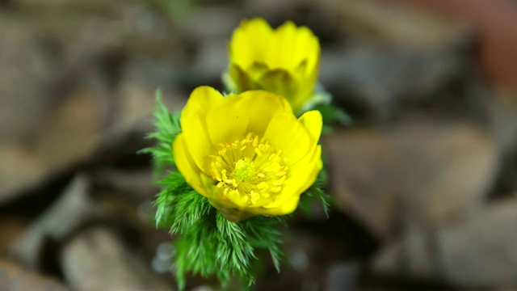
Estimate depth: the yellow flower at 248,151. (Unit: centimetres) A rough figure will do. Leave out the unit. 21
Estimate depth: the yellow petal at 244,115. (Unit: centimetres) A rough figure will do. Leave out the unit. 21
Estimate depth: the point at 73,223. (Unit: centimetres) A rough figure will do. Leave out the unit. 28
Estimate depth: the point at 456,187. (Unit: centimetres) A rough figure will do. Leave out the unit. 31
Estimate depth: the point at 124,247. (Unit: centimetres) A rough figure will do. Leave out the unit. 28
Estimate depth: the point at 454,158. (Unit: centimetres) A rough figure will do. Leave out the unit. 32
